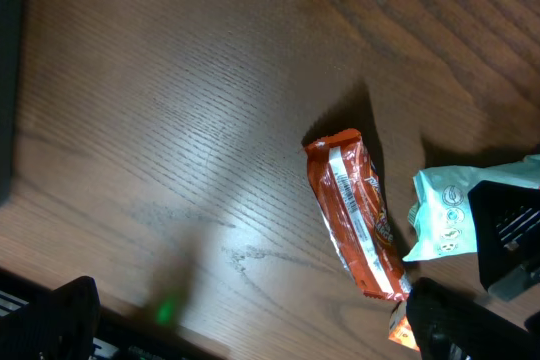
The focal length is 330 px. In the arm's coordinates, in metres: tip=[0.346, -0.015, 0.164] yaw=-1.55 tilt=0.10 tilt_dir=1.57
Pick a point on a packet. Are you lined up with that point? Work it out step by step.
Packet: at (343, 178)
Where the gripper would land: (274, 125)
Gap right in the picture ≈ 0.052 m
Gap up in the picture ≈ -0.029 m
Picture right, in the arm's axes = (cos(yaw), sin(yaw)) = (cos(-1.55), sin(-1.55)) = (0.021, -1.000)
Picture up, in the arm's axes = (-sin(yaw), cos(yaw)) = (1.000, 0.021)
Move = gap right * picture right + gap up * picture up = 0.052 * (0.021, -1.000) + (-0.029) * (1.000, 0.021) = (-0.028, -0.053) m
Target = tip + move = (0.346, -0.015) + (-0.028, -0.053) = (0.318, -0.068) m
Length of the move = sqrt((-0.028)^2 + (-0.053)^2) = 0.060 m
Lined up (within 0.02 m)? 0.060 >= 0.02, so no
